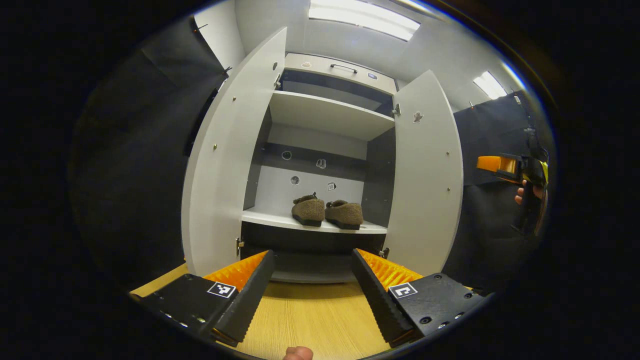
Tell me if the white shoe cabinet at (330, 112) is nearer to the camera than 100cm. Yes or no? Yes.
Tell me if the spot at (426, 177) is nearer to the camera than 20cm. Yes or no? No.
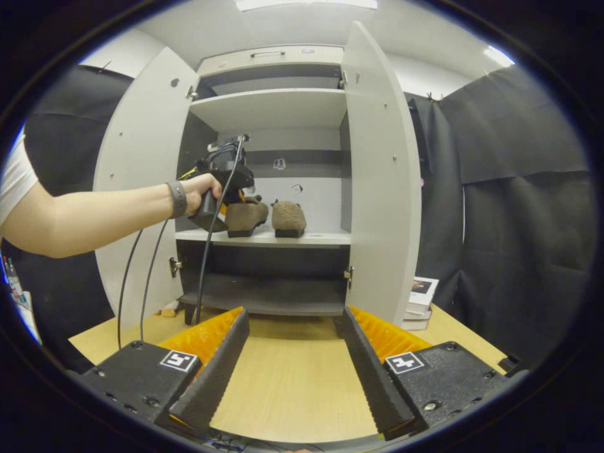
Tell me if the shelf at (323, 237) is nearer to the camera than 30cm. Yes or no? No.
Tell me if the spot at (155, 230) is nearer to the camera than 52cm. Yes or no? Yes.
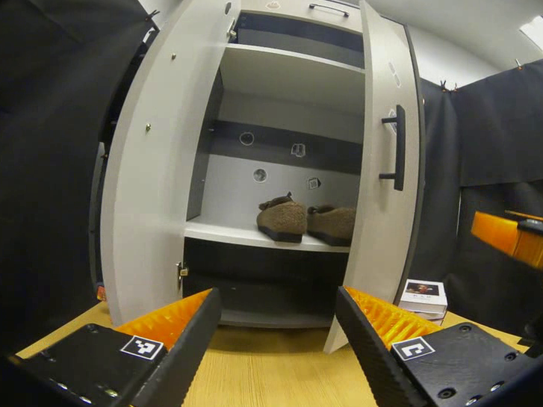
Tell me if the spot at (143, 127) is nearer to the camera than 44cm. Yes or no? Yes.
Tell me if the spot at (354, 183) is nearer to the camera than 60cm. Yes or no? No.
